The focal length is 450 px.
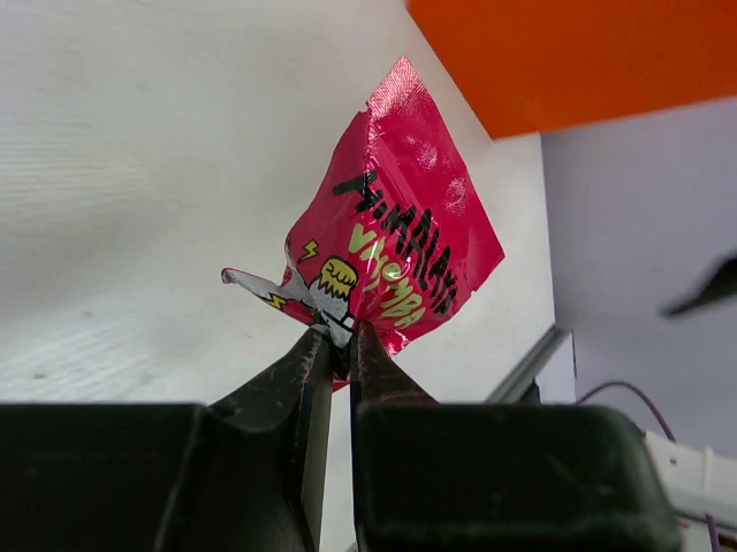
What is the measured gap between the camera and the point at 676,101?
422 millimetres

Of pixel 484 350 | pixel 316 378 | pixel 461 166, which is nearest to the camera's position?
pixel 316 378

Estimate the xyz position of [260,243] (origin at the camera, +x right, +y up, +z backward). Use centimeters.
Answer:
(-6.3, 2.4, -28.9)

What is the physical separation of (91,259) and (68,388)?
0.199 ft

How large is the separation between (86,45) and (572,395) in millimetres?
874

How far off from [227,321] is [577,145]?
65.0 centimetres

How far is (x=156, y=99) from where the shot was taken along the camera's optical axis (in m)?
0.235

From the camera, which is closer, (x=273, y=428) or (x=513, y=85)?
(x=273, y=428)

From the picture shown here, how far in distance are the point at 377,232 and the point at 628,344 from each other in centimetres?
78.2

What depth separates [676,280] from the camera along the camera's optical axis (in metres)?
0.681

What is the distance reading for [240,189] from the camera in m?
0.276

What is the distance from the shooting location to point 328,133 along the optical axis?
0.335 m

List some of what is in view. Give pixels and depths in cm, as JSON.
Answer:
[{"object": "pink wrapper", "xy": [397, 230], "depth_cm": 13.1}]

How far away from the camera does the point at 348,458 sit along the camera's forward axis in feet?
1.171

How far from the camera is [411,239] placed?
136mm

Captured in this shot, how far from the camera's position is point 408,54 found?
0.412 meters

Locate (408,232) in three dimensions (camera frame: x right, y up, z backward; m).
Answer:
(0.014, 0.014, -0.134)

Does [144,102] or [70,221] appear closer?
[70,221]
